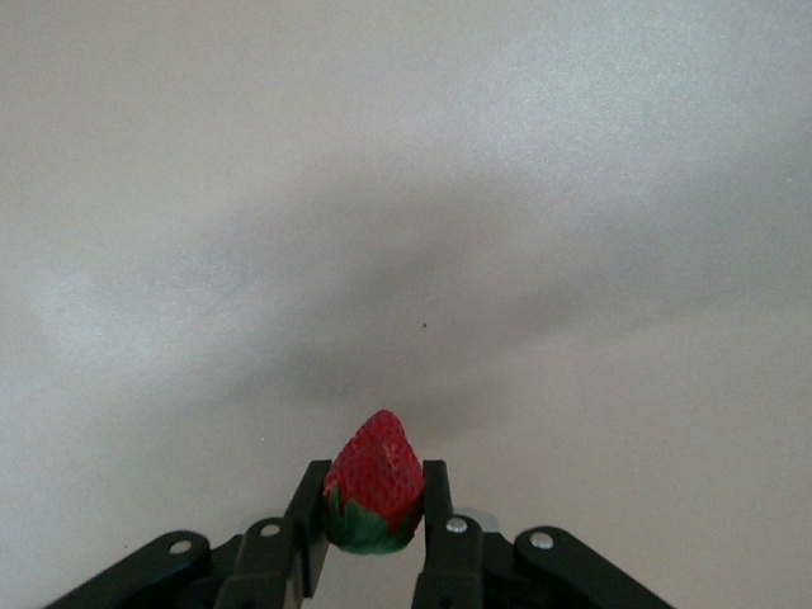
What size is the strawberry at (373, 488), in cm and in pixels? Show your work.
Actual size ≈ 4.0 cm
Edge pixels: (373, 415), (373, 552)
Apparent size = 552 − 415 = 137 px
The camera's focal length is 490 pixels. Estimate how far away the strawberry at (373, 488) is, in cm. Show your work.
Distance from the camera = focal length × actual size / apparent size = 490 × 4.0 / 137 = 14.3 cm
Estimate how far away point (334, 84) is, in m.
0.22
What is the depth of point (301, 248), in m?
0.25
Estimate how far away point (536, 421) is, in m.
0.25
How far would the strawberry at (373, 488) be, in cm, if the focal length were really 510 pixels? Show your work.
Distance from the camera = focal length × actual size / apparent size = 510 × 4.0 / 137 = 14.9 cm
